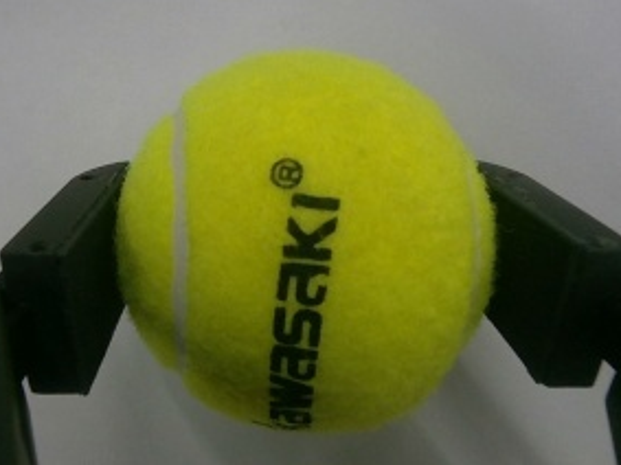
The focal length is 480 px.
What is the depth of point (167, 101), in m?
0.140
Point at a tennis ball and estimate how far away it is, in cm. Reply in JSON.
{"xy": [303, 229], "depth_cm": 6.7}
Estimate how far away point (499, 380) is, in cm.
10.9
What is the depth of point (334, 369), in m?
0.070
